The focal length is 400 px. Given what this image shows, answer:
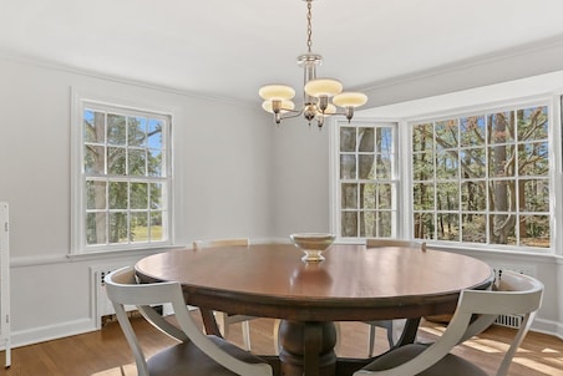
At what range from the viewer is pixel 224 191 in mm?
4761

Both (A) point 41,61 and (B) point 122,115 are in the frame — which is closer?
(A) point 41,61

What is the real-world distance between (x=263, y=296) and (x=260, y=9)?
6.44ft

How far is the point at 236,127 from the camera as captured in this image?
16.0ft

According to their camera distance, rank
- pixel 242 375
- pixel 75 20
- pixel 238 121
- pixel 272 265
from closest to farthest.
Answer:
pixel 242 375
pixel 272 265
pixel 75 20
pixel 238 121

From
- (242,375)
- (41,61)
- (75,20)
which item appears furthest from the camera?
(41,61)

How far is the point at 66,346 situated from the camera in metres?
3.23

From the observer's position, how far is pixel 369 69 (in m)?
3.85

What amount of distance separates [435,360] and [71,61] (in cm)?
358

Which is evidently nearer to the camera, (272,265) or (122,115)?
(272,265)

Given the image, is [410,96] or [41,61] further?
[410,96]

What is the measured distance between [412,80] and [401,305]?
3.20 meters

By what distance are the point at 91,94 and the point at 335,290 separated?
10.8 ft

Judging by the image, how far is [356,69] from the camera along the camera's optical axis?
385 centimetres

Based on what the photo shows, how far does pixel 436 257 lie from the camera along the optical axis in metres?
2.28

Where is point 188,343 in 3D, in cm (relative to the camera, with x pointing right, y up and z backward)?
(-43, -72, -183)

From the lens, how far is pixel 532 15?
2773 mm

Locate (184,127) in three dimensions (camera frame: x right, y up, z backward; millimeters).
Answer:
(-1070, 663, -4440)

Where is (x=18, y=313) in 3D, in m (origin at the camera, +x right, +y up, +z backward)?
(-2.21, -1.05, -3.29)

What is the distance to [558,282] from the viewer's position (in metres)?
3.57

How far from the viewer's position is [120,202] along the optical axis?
13.2 ft

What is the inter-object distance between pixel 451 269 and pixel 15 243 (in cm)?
333

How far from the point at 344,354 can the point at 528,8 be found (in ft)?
8.88
